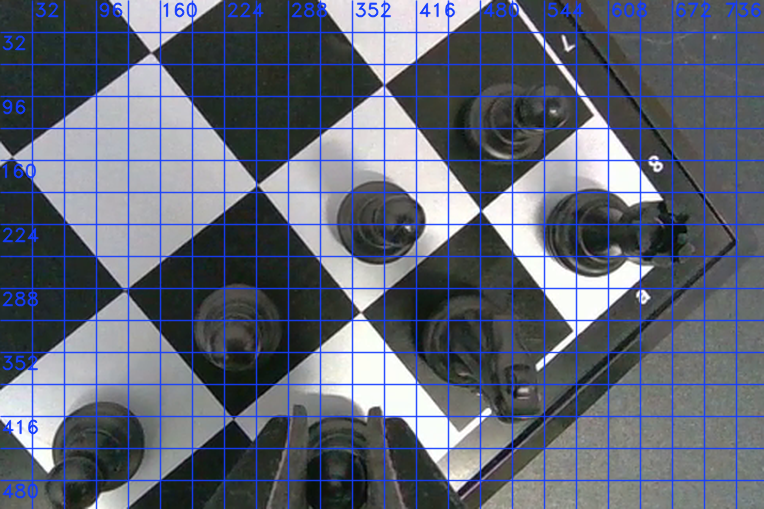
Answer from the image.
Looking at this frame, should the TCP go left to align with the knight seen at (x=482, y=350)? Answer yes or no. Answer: No.
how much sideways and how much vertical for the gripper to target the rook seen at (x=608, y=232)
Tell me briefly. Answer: Just 0.049 metres right and 0.024 metres up.
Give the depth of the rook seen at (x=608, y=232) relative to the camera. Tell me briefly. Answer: Close to 0.111 metres.
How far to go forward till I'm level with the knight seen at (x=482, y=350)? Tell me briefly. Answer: 0.013 metres.
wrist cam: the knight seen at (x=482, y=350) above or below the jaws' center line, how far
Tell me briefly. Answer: That's 0.009 metres up, gripper frame.
